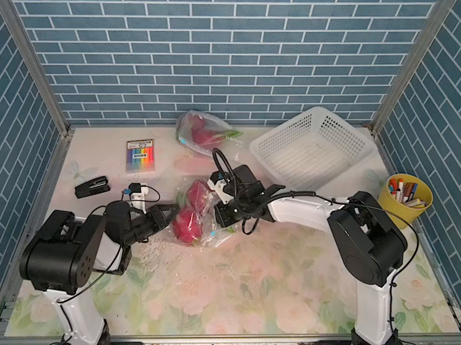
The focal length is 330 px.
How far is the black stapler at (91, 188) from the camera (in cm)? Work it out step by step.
Opposite edges: (75, 193), (107, 182)
True size: about 10.1 cm
Size in the image = sqrt((107 - 75)^2 + (193 - 182)^2) = 34 px
Depth = focal length * true size / size in the image = 330 * 10.1 / 34 = 98.0 cm
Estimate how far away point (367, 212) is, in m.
0.548
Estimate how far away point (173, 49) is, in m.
1.021
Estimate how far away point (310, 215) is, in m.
0.603
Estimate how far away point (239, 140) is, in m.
1.062
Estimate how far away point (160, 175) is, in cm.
109.1
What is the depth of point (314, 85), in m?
1.131
